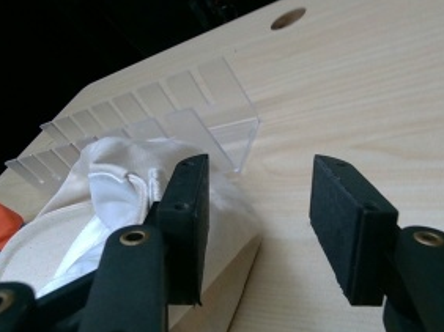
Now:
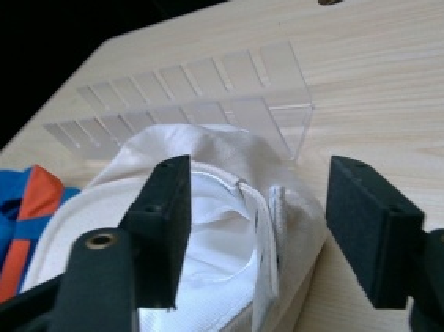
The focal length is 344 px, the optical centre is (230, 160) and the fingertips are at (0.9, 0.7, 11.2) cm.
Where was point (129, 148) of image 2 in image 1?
[76, 174]
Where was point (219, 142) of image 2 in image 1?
[134, 148]
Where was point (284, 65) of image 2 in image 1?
[224, 81]
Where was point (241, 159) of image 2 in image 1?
[155, 162]
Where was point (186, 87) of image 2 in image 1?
[140, 112]
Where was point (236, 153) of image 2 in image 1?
[151, 157]
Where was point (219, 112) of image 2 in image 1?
[157, 128]
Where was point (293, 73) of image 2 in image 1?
[234, 88]
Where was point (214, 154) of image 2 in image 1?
[126, 159]
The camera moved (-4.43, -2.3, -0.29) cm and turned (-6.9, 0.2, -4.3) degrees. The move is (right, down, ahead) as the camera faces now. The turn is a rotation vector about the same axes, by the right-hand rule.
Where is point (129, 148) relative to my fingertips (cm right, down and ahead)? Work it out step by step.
Match in image 1: (76, 174)
Lens distortion: small
With the camera's turn undone = (76, 174) rotated by (6.9, -0.2, 4.3) degrees = (75, 121)
Parallax in x = 75 - 129 = -54 px
Pixels from centre = 75 - 230 = -155 px
Depth = (focal length · move right - pixels from centre · move ahead) / parallax = (344 · (-4.43) - (-155) · (-0.29)) / (-54) = (-1523.92 - 44.95) / (-54) = -1568.87 / (-54) = 29.1 cm
Right of the camera = (x - centre x) · depth / focal length = (129 - 230) · 29.1 / 344 = -8.5 cm
Down from the camera = (y - centre y) · depth / focal length = (148 - 160) · 29.1 / 344 = -1.0 cm
From the fingertips = (right, down, depth) - fingertips = (-8.5, -1.0, 29.1) - (0.9, 0.7, 11.2) = (-9.4, -1.7, 17.9) cm
Between the fingers? no
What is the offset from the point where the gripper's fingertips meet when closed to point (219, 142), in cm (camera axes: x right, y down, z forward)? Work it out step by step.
Match in image 1: (134, 148)
Lens distortion: small
With the camera's turn undone = (134, 148) rotated by (6.9, -0.2, 4.3) degrees = (134, 99)
Parallax in x = 134 - 219 = -85 px
Pixels from centre = 134 - 230 = -96 px
Depth = (focal length · move right - pixels from centre · move ahead) / parallax = (344 · (-4.43) - (-96) · (-0.29)) / (-85) = (-1523.92 - 27.84) / (-85) = -1551.76 / (-85) = 18.3 cm
Right of the camera = (x - centre x) · depth / focal length = (219 - 230) · 18.3 / 344 = -0.6 cm
Down from the camera = (y - centre y) · depth / focal length = (142 - 160) · 18.3 / 344 = -1.0 cm
From the fingertips = (right, down, depth) - fingertips = (-0.6, -1.0, 18.3) - (0.9, 0.7, 11.2) = (-1.5, -1.7, 7.1) cm
Between the fingers? no
